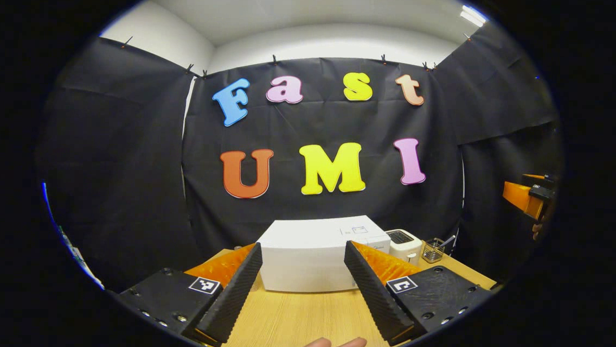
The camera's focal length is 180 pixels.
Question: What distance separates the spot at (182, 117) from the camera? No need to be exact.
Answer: 78 cm

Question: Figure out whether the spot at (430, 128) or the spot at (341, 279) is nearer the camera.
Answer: the spot at (341, 279)

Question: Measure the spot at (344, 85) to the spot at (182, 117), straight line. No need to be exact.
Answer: 100 cm

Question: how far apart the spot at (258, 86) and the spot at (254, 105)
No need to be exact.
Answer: 15 cm

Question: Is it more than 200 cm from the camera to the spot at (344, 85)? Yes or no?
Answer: no

